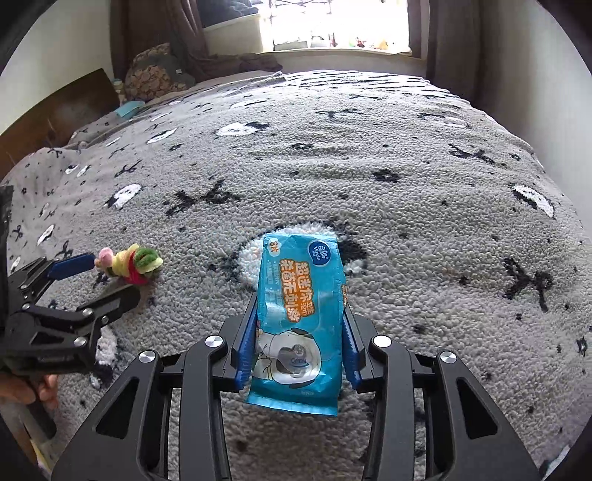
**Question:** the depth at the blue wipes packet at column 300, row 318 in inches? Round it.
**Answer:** 4 inches.

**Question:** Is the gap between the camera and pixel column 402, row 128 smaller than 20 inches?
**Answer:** Yep.

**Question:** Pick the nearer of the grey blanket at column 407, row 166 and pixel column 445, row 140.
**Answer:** The grey blanket at column 407, row 166.

